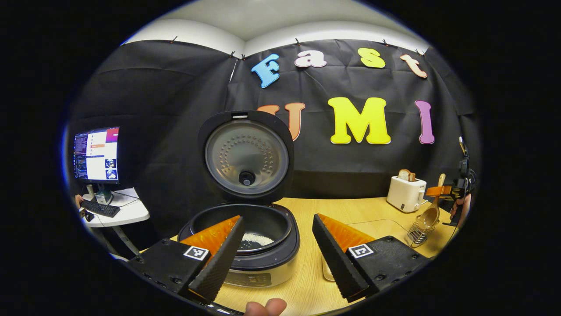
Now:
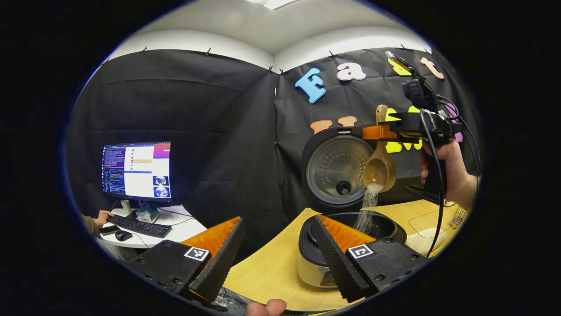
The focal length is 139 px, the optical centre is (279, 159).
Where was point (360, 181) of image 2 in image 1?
[268, 171]
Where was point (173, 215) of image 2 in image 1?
[124, 197]
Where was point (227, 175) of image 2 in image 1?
[171, 159]
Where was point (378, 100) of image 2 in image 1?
[332, 88]
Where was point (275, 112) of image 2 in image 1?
[226, 95]
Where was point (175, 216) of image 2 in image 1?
[125, 198]
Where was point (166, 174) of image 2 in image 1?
[114, 157]
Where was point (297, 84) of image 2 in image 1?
[253, 69]
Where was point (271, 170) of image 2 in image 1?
hidden
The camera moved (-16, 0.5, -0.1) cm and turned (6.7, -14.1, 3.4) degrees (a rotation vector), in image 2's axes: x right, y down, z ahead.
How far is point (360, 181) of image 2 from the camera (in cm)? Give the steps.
In image 1: (268, 171)
Lens distortion: too large to triangulate
Depth by eye ≈ 31.5 cm
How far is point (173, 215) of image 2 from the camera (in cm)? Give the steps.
In image 1: (124, 197)
Lens distortion: too large to triangulate
Depth by eye ≈ 47.1 cm
